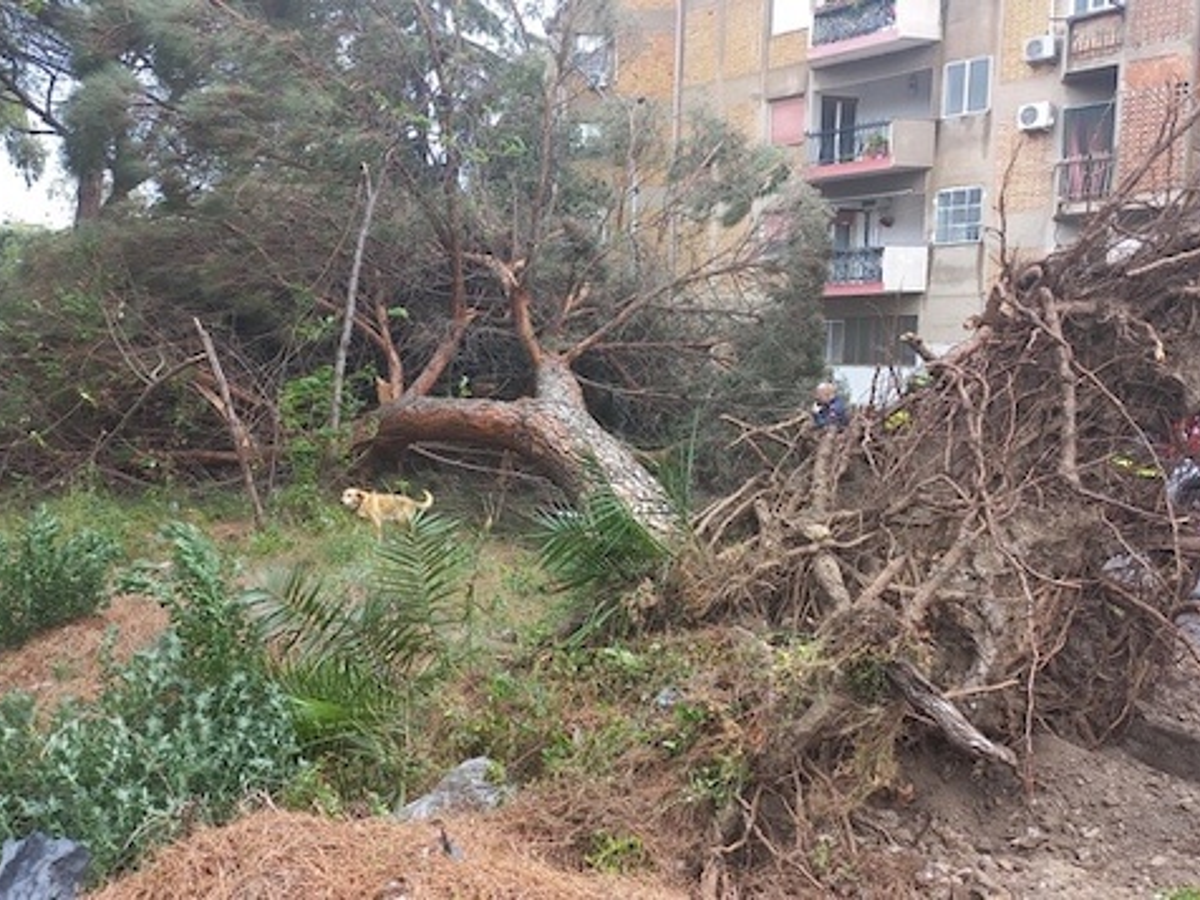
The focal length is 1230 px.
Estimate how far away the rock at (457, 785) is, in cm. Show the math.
Endpoints: (397, 810), (506, 791)
Physical size: about 37.6 cm
Apparent size = sqrt((506 - 397)^2 + (810 - 791)^2) = 111 px
Depth = focal length * physical size / apparent size = 1230 * 37.6 / 111 = 416.6 cm
